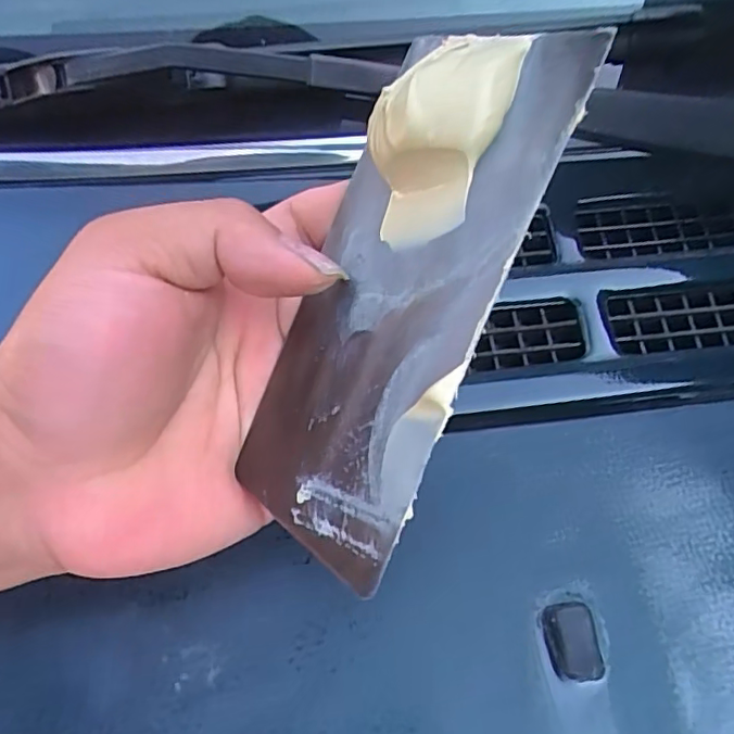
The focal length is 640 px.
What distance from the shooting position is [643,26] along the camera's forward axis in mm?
265

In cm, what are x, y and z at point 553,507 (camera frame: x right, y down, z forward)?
(6.1, 4.6, 21.1)

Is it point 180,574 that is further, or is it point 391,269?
point 180,574

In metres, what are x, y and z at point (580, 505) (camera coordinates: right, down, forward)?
(0.070, 0.046, 0.212)

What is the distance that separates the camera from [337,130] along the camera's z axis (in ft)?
0.904

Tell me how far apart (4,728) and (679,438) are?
232 millimetres

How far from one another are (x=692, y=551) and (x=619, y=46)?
0.676 feet

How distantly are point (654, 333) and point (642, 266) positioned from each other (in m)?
0.030

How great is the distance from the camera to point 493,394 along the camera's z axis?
23.9 centimetres

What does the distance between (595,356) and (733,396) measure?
0.051m

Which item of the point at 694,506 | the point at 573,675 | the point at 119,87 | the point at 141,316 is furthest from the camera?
the point at 119,87

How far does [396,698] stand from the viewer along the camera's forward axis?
18.5cm

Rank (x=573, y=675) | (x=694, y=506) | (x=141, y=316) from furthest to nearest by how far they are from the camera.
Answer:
(x=694, y=506)
(x=573, y=675)
(x=141, y=316)

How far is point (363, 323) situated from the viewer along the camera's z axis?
0.162 meters

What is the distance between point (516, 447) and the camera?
22.4cm

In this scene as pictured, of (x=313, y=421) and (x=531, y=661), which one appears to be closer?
(x=313, y=421)

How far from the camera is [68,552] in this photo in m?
0.160

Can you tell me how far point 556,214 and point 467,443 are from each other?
11.7cm

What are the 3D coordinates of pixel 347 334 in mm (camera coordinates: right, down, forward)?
(-5, -8, 165)

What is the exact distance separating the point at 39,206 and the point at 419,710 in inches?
9.83

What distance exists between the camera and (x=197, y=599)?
0.652 ft

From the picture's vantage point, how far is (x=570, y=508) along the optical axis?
21.0 cm

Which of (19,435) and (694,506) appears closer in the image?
(19,435)
